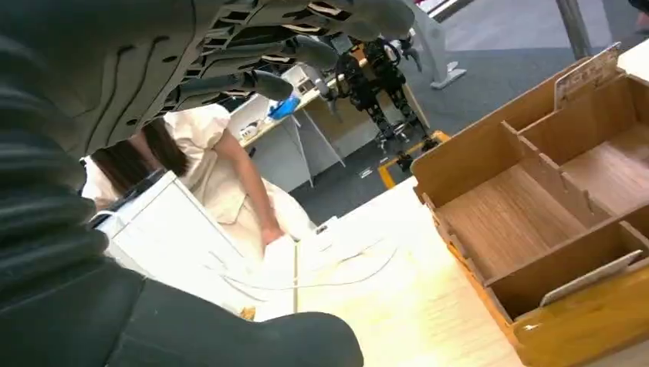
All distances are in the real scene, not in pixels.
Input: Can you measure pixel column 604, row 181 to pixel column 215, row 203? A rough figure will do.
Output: 81 cm
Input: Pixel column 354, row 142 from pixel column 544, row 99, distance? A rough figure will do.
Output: 227 cm
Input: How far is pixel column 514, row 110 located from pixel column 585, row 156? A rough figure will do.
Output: 8 cm
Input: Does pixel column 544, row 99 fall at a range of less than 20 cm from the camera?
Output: no
